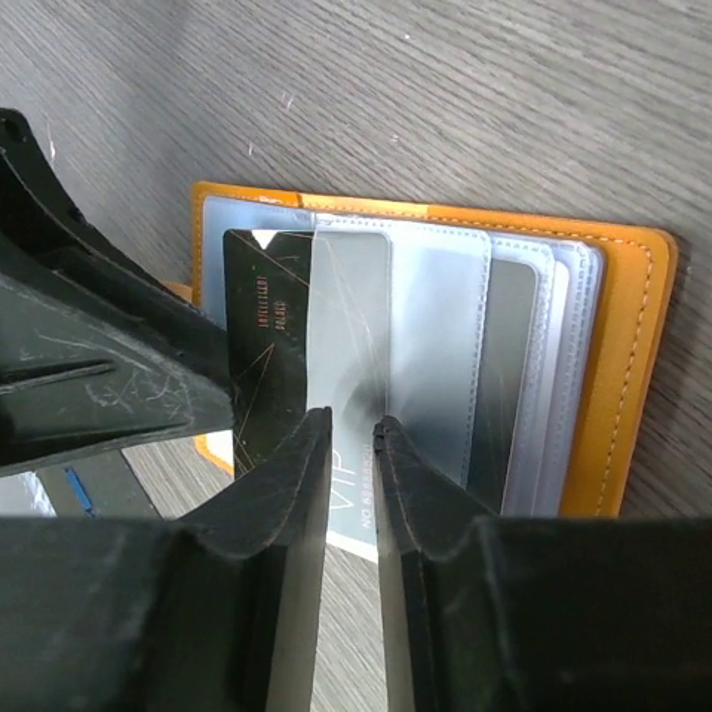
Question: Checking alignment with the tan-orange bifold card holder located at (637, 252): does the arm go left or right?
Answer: right

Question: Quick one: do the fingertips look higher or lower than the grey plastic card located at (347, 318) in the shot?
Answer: lower

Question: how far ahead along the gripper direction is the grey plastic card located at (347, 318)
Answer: approximately 2.2cm

